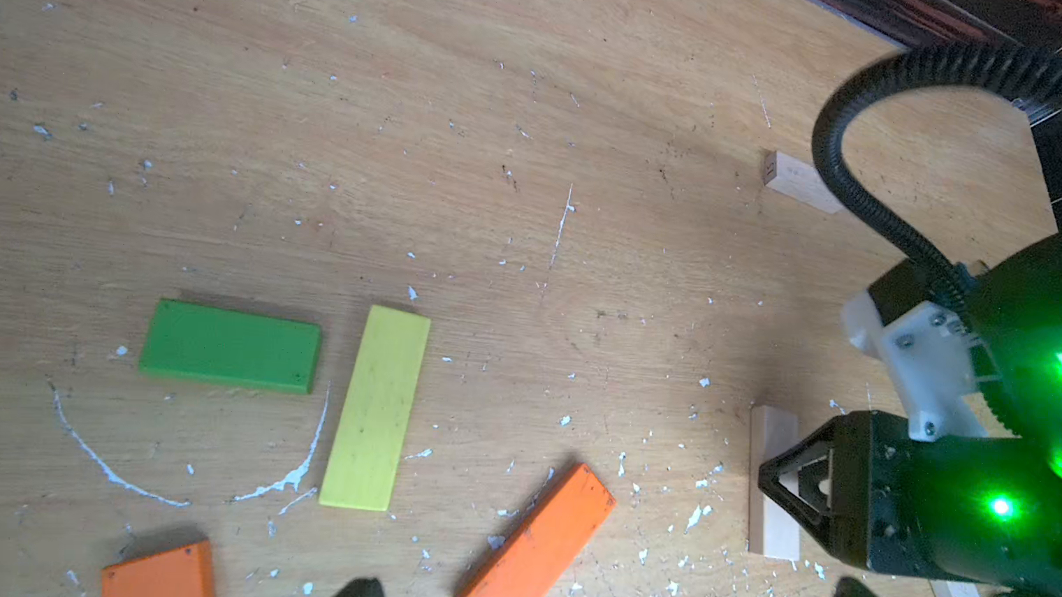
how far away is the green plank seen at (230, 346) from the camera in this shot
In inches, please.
8.1 in

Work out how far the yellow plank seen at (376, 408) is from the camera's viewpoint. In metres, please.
0.222 m

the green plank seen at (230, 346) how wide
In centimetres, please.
3.1 cm

